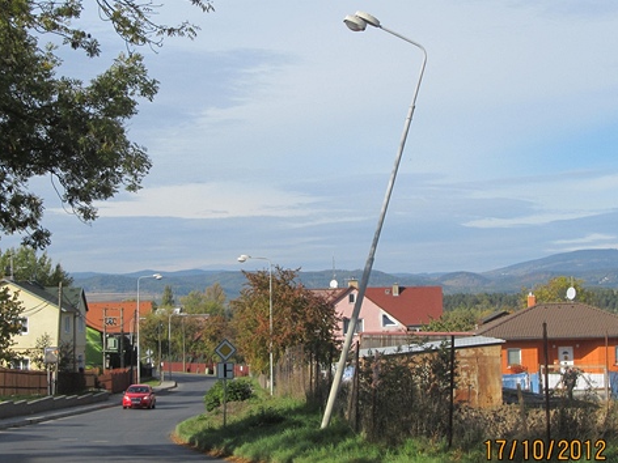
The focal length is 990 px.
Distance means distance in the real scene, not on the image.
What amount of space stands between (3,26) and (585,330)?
4568 cm

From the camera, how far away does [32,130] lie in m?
16.1

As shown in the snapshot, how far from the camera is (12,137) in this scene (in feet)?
51.9

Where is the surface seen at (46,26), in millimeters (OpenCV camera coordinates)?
(-4084, -3188, 15448)

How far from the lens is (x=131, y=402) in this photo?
53117 millimetres

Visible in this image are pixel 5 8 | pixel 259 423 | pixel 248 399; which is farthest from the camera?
pixel 248 399

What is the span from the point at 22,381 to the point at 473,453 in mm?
45012

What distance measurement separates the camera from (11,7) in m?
14.2

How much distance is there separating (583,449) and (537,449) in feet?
2.38

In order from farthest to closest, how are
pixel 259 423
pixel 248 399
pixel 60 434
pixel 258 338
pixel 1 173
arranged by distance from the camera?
pixel 258 338 > pixel 248 399 > pixel 60 434 > pixel 259 423 > pixel 1 173

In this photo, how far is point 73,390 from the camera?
64.0 m

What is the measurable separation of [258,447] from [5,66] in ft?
32.6

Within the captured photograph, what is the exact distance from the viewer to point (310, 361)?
2853 cm

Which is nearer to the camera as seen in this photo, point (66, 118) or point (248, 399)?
point (66, 118)

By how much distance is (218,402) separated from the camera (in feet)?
125

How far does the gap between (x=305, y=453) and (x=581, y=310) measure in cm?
4335

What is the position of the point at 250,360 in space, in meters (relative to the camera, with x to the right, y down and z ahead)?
(-3.24, 7.17, 55.04)

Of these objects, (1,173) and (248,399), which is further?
(248,399)

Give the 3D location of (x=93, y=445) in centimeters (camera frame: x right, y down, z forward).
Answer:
(-588, 585, 2712)

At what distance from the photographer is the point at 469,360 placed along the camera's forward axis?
24953mm

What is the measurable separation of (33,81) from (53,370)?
4499 centimetres

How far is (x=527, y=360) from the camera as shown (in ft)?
186

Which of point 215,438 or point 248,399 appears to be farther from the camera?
point 248,399
